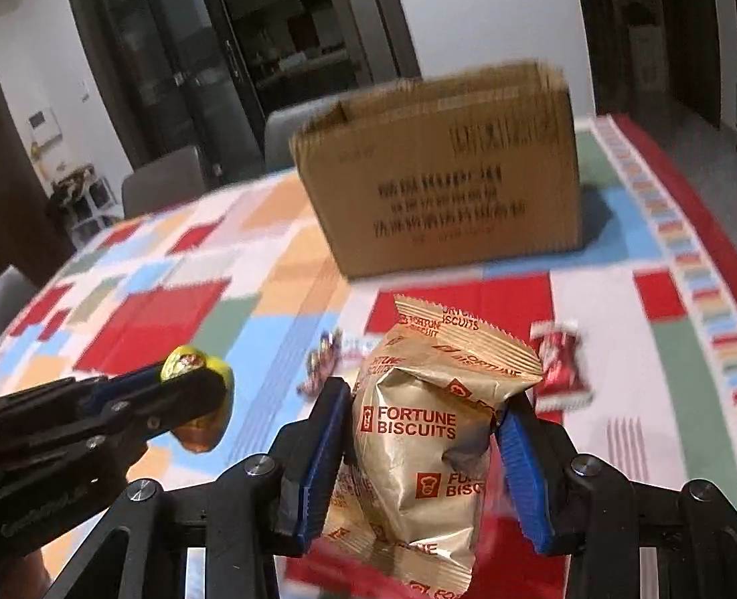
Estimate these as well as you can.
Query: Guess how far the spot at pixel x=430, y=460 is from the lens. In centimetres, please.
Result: 9.3 centimetres
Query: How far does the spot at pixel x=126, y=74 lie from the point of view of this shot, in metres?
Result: 1.601 metres
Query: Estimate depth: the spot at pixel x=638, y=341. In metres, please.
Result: 0.240 metres
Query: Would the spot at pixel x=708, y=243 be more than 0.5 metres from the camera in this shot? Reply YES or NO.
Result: NO
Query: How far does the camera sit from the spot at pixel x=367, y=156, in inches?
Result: 12.5 inches
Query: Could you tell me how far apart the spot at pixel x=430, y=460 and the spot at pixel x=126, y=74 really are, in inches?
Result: 89.8 inches
